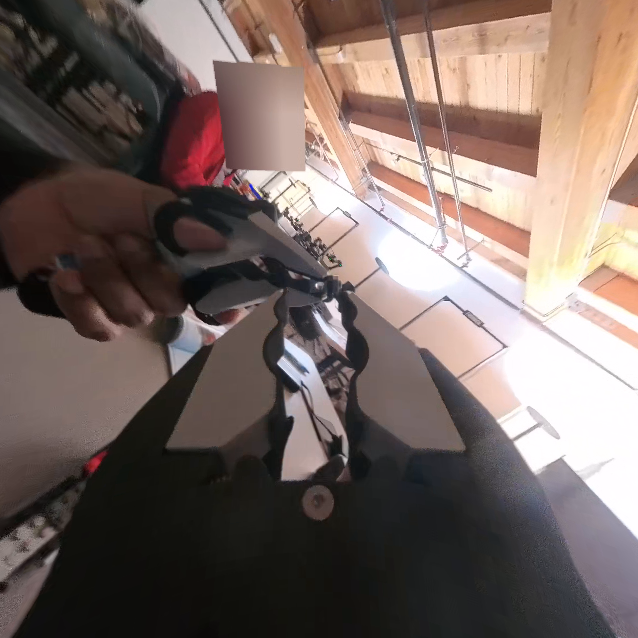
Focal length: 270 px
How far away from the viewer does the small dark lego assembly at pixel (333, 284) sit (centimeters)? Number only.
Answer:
15.0
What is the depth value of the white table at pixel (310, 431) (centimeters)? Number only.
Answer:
55.5
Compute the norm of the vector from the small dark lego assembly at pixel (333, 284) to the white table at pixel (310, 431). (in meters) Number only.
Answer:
0.479
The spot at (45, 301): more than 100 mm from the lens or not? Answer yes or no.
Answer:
yes
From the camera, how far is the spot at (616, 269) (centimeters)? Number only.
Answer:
284.5
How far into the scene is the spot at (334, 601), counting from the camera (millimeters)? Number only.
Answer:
40
